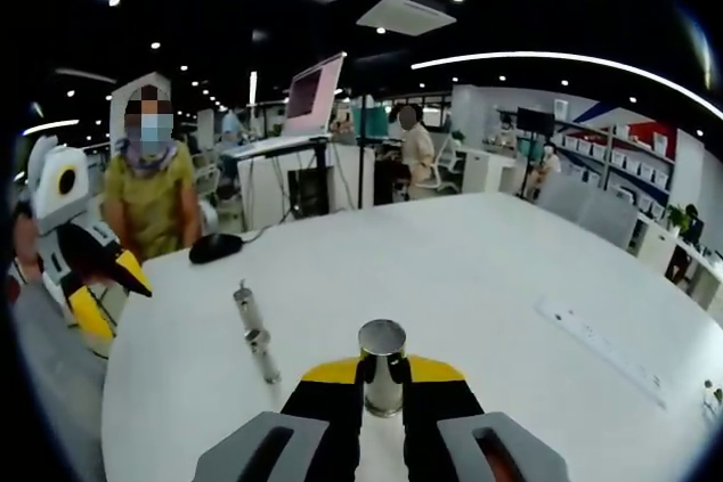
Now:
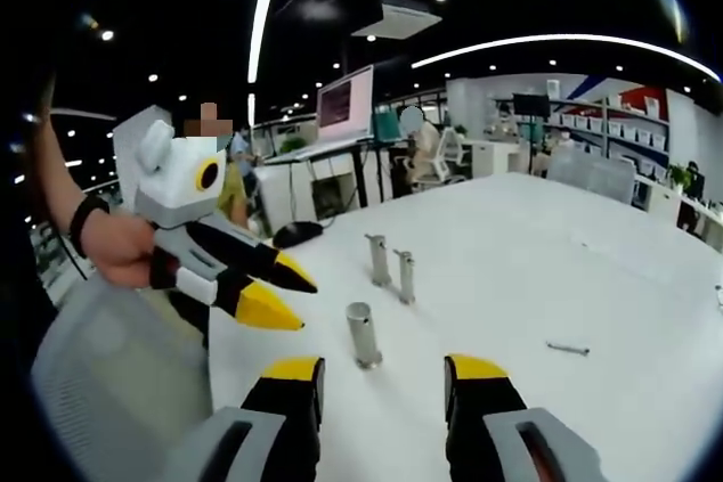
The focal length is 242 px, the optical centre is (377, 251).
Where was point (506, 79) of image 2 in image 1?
[514, 92]
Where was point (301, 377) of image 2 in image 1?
on the gripper
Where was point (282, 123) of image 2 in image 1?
[283, 105]
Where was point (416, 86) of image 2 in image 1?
[422, 85]
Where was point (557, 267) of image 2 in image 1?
[506, 355]
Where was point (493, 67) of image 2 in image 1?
[502, 78]
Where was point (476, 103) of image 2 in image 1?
[479, 111]
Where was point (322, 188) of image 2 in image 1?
[305, 177]
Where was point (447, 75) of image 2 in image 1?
[455, 80]
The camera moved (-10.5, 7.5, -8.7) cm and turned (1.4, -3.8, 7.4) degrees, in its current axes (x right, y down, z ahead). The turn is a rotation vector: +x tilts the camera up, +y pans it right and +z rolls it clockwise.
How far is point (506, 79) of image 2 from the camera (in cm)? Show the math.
In image 1: (514, 92)
Lens distortion: too large to triangulate
Depth ~ 373.7 cm
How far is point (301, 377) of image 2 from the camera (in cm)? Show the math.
In image 1: it moves with the camera, so can't triangulate
Depth ~ 8.0 cm
